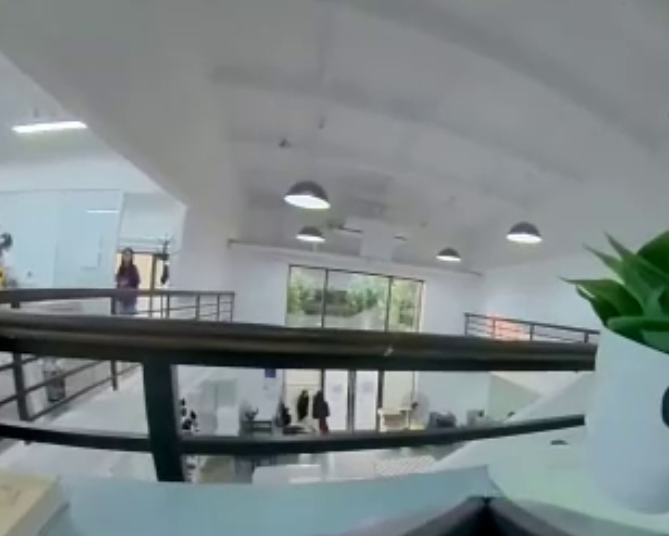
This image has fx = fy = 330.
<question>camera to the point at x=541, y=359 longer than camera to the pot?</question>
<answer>Yes.</answer>
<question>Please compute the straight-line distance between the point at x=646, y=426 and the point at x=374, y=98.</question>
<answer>4.51 meters.</answer>
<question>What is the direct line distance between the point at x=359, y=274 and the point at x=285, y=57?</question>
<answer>4.30 meters.</answer>
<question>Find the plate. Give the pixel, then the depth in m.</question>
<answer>This photo doesn't show any plate.</answer>
